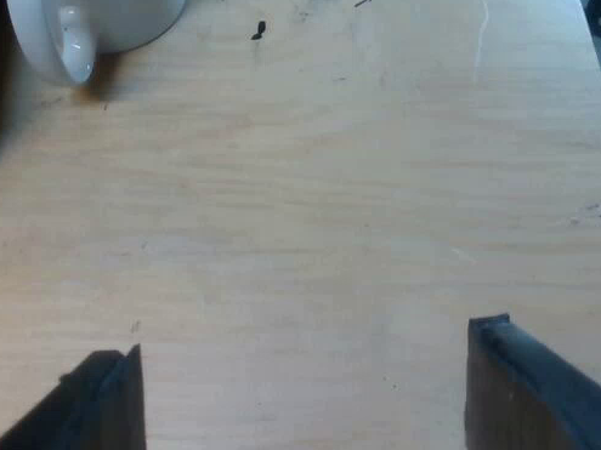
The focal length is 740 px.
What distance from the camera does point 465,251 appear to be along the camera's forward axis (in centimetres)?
31.1

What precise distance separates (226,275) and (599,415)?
232 mm

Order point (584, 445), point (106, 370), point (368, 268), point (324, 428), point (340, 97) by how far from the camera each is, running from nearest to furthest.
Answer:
1. point (584, 445)
2. point (106, 370)
3. point (324, 428)
4. point (368, 268)
5. point (340, 97)

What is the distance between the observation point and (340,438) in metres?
0.28

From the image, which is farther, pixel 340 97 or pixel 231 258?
pixel 340 97

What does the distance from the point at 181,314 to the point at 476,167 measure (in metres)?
0.14

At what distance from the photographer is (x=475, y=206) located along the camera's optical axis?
321 millimetres

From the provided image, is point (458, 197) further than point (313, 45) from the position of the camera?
No

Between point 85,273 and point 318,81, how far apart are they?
142mm

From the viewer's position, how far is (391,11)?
1.247 ft

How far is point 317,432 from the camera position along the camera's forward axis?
27.7 centimetres

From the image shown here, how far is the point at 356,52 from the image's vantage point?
0.37m

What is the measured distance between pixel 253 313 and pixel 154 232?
0.195 ft

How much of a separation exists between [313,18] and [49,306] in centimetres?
19.3

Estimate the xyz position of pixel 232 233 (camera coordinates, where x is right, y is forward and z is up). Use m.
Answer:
(-0.030, 0.321, -0.004)

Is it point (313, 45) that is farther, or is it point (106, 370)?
point (313, 45)

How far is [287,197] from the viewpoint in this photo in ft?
1.08

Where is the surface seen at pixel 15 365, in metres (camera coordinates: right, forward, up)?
(-0.114, 0.297, -0.056)

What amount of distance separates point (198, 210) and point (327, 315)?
76mm

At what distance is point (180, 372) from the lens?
0.29 m

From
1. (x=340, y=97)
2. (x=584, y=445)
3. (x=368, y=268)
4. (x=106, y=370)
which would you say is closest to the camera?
(x=584, y=445)

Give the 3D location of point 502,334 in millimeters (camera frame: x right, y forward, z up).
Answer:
(30, 113, -16)

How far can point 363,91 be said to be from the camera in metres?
0.35
